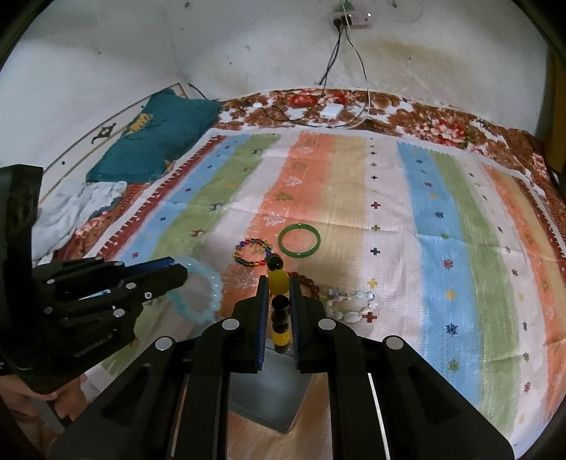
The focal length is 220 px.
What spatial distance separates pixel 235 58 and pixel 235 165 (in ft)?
2.48

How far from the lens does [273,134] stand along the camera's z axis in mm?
703

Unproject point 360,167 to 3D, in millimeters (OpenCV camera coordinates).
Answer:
(199, -164, 513)

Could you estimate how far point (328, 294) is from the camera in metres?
0.30

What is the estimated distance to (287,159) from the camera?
1.884 feet

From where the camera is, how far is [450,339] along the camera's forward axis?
209 millimetres

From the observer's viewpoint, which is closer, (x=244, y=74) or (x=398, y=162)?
(x=398, y=162)

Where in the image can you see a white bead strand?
(350, 304)

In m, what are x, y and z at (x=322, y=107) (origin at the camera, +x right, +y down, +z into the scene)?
(0.171, -0.532, 0.811)

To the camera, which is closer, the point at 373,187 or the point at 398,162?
the point at 373,187

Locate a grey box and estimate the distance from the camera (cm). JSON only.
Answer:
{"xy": [269, 396], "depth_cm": 20.7}

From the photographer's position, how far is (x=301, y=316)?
0.09m

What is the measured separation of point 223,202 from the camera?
477 millimetres

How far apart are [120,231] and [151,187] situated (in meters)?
0.20

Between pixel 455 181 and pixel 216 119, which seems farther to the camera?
pixel 216 119

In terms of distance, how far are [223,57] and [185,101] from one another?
32.3 centimetres

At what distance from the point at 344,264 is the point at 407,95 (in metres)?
0.91

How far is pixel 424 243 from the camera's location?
326 millimetres

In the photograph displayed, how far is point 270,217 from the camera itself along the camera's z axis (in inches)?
16.77
